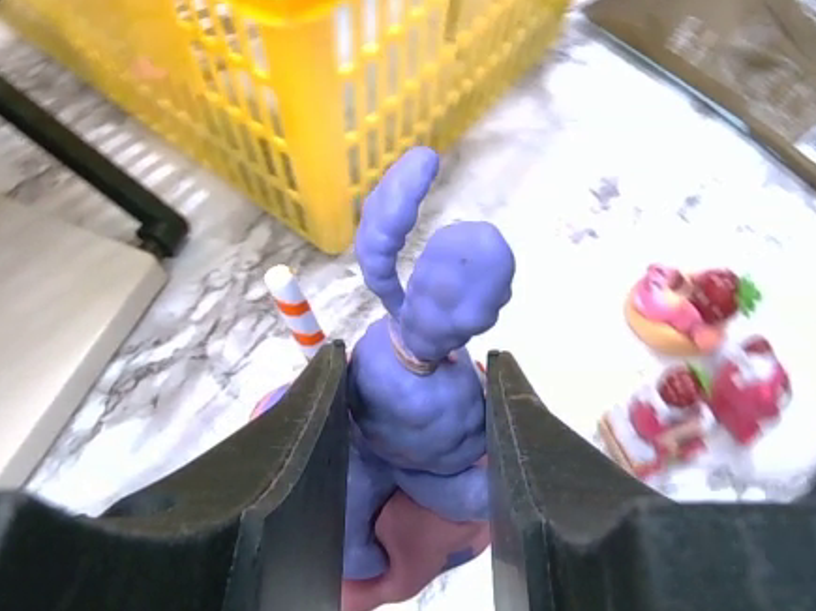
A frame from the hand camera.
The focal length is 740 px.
1. The strawberry at pixel 723,295 and the purple bunny: which is further from the camera?
the strawberry
2. Please determine how far apart the strawberry at pixel 723,295 and the marble at pixel 606,173 are. Give it in cm.
13.8 cm
3. Compared to 5 cm, is the strawberry at pixel 723,295 wider? Return a boolean.
false
